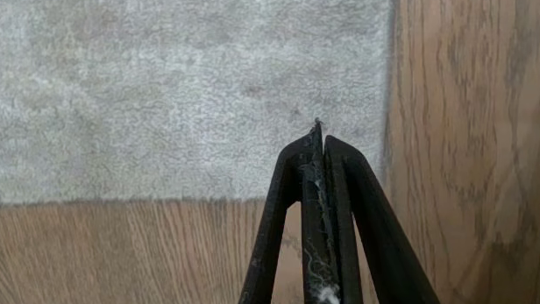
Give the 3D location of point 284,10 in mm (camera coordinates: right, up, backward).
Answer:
(11, 105, -429)

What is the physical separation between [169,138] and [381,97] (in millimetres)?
176

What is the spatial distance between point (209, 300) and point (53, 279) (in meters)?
0.153

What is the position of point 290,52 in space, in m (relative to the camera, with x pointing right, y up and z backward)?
(0.016, 0.076, -0.439)

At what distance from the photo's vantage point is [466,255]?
525 millimetres

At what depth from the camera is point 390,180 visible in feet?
1.629

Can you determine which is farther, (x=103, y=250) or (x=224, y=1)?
(x=103, y=250)

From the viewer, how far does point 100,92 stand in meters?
0.463

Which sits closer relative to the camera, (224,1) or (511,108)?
(224,1)

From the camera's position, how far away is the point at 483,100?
468 mm

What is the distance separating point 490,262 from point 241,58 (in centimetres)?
30.1

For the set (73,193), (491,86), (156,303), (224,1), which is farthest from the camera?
(156,303)

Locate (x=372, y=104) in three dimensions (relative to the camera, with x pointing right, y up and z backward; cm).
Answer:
(8.2, 3.8, -45.8)

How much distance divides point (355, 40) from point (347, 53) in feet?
0.035

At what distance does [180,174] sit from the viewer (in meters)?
0.481

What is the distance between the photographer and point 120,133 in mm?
474

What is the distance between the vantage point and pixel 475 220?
0.510 m

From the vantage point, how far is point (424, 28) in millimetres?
448

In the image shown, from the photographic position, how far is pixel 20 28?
1.464 feet

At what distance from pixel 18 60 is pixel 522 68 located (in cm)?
40.3

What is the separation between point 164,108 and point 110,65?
0.054 m

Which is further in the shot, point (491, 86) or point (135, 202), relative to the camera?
point (135, 202)

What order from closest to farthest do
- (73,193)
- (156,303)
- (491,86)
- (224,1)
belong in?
(224,1) → (491,86) → (73,193) → (156,303)
